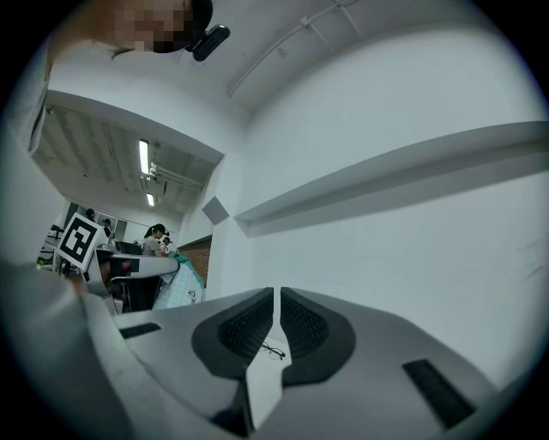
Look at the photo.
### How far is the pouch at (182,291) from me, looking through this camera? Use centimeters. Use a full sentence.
Seen from the camera, the pouch at (182,291) lies at a depth of 17.8 cm.

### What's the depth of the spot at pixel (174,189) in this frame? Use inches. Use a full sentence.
Looking through the camera, the spot at pixel (174,189) is about 141.6 in away.

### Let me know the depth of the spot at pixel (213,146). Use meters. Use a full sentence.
The z-distance from the camera to the spot at pixel (213,146) is 1.115 m.

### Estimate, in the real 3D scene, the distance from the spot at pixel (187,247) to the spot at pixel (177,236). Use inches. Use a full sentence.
The estimated distance from the spot at pixel (177,236) to the spot at pixel (187,247) is 107.6 in.

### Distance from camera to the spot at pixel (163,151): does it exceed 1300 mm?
Yes

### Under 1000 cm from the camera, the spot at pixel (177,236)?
Yes

